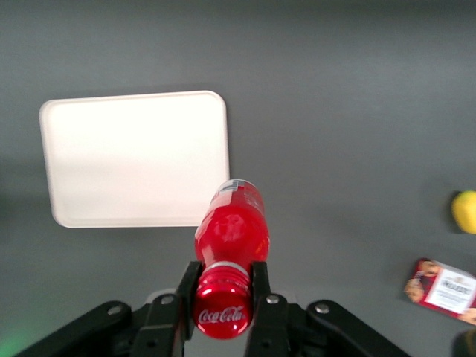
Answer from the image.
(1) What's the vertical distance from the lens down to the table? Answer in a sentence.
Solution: The camera is at 0.562 m.
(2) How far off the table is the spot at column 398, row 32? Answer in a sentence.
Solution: It's 0.000 m up.
